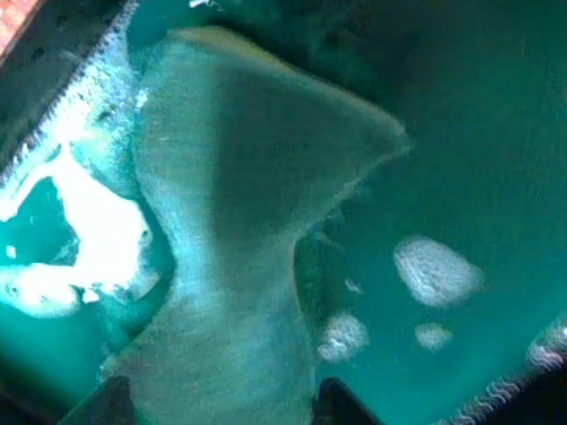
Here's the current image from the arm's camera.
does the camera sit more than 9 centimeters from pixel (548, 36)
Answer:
Yes
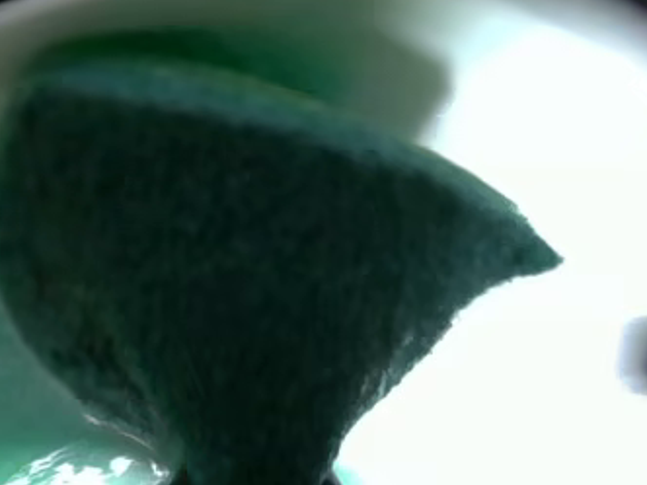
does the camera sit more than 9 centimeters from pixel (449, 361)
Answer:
Yes
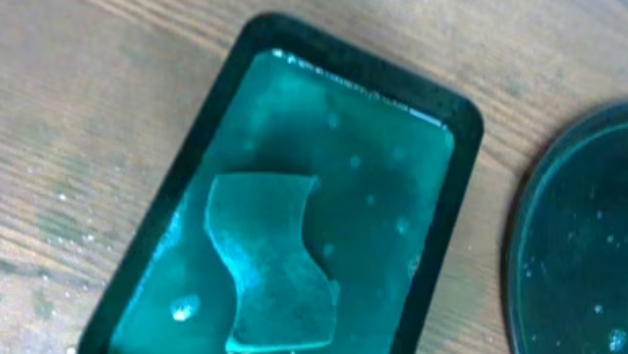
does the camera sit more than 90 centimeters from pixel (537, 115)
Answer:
No
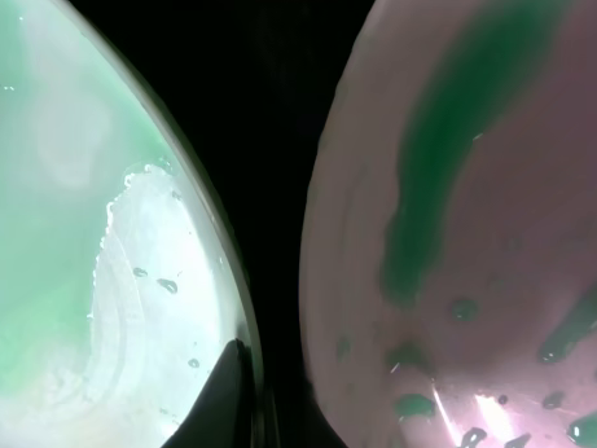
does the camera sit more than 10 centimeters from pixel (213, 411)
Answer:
No
